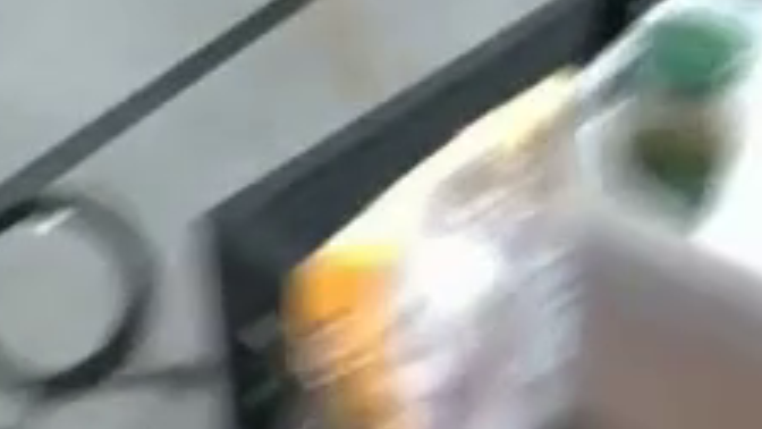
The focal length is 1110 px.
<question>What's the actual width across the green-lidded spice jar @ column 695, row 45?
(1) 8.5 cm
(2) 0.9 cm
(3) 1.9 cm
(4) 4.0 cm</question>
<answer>4</answer>
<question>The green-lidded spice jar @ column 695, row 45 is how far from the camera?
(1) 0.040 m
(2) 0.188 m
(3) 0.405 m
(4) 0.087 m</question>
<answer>3</answer>
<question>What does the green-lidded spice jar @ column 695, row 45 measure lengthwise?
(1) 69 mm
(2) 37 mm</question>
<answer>1</answer>
